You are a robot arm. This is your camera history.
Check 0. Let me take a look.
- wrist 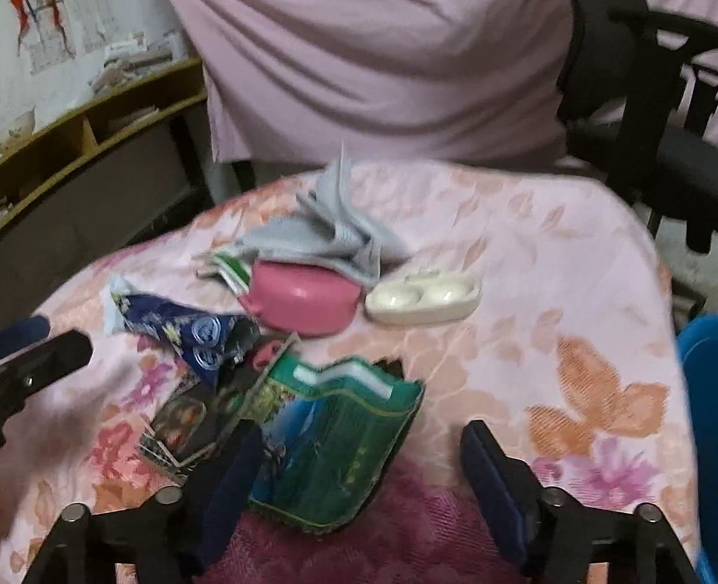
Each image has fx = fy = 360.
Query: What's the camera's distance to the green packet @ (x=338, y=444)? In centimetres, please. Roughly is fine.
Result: Depth: 11 cm.
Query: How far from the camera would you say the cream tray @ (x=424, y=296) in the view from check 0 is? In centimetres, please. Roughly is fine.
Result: The cream tray @ (x=424, y=296) in the view from check 0 sits about 17 cm away.
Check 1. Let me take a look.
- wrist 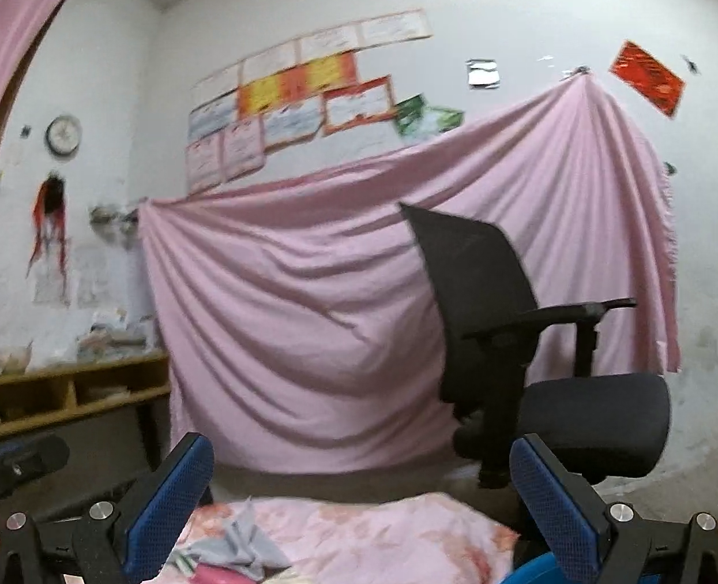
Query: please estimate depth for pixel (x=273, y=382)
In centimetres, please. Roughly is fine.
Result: Its depth is about 112 cm.
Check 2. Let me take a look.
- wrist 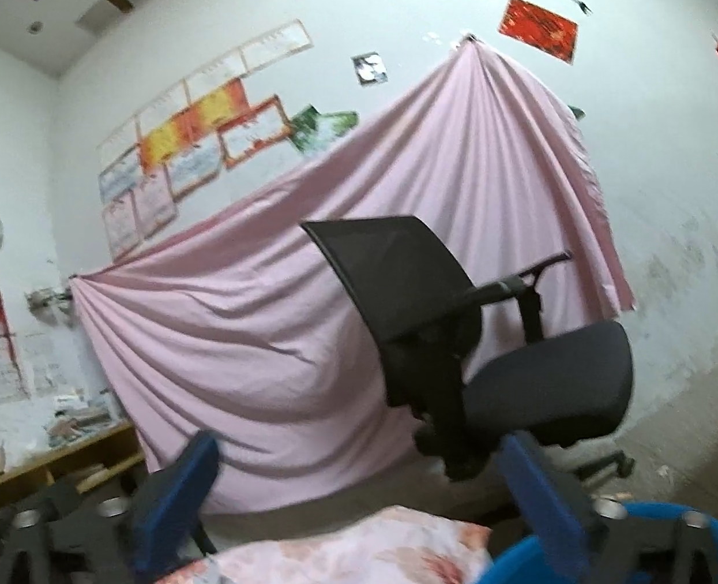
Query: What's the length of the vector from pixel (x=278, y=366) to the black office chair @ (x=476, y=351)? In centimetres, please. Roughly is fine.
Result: Looks like 60 cm.
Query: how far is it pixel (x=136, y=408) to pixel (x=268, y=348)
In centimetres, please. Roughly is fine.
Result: I get 60 cm.
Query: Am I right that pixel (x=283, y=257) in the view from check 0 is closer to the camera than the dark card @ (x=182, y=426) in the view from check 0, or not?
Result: No.
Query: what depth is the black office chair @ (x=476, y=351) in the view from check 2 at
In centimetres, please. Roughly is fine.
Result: Maybe 99 cm.
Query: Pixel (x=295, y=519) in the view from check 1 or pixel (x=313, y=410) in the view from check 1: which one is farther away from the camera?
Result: Pixel (x=313, y=410) in the view from check 1, it's more distant.
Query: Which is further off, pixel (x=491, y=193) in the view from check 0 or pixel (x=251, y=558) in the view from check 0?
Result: Pixel (x=491, y=193) in the view from check 0 is the more distant one.
